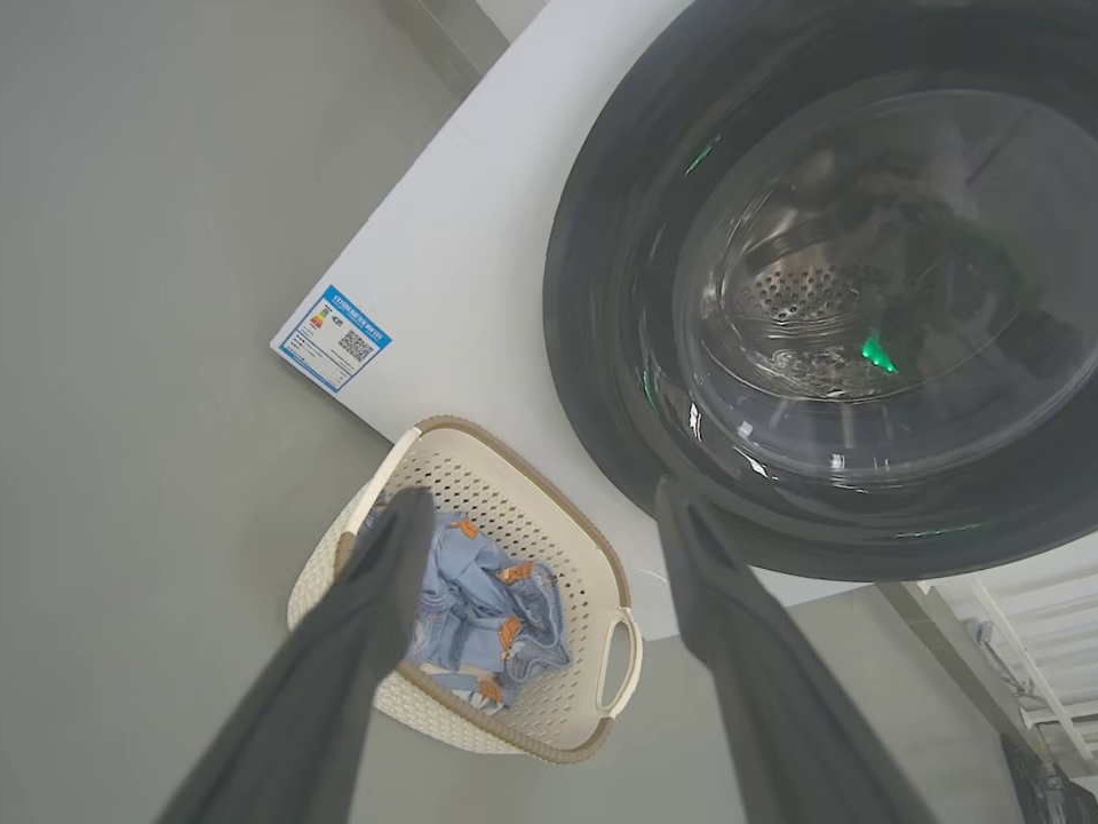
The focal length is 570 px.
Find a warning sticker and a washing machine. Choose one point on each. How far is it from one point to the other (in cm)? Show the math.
Warning sticker: pixel (334, 345), depth ≈ 49.2 cm
Washing machine: pixel (919, 264), depth ≈ 40.5 cm
Difference in the image plane ≈ 45.9 cm
Depth difference = 49.2 − 40.5 = 8.7 cm
Straight-line distance = √(difference in the image plane² + depth difference²) = √(45.9² + 8.7²) = 46.7 cm
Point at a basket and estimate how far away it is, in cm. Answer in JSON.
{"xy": [451, 459], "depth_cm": 52.3}
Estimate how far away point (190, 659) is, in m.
0.38
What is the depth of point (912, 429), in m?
0.47
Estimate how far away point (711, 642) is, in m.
0.08
